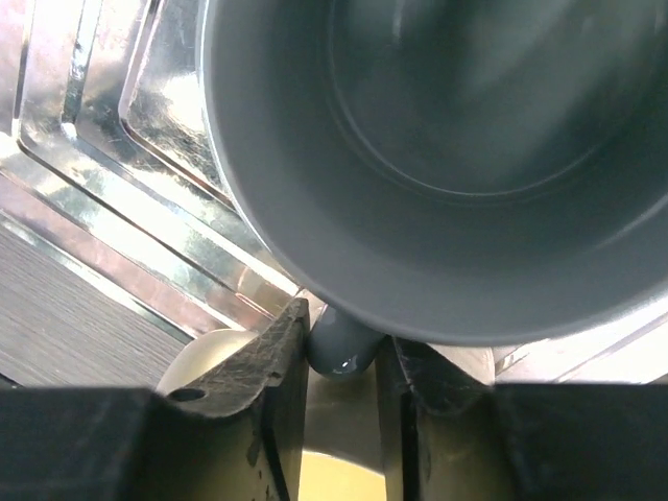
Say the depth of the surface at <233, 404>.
The surface at <233, 404> sits about 0.066m away.
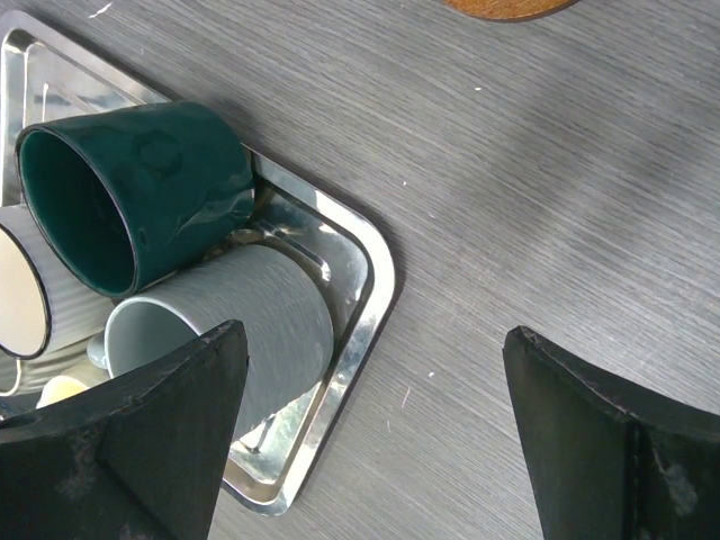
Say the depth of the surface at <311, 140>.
The surface at <311, 140> sits about 0.270m away.
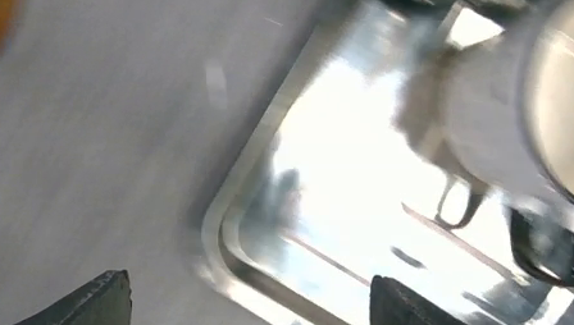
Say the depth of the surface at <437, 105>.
The surface at <437, 105> sits about 0.292m away.
